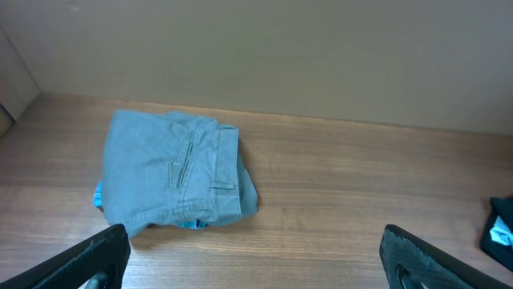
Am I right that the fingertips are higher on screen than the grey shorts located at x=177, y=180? No.
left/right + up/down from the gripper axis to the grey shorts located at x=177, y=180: You'd move 5.6 inches to the left and 7.4 inches down.
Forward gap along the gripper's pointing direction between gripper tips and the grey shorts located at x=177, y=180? 12.5 inches.
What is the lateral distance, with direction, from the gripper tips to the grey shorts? Just about 5.6 inches to the left.
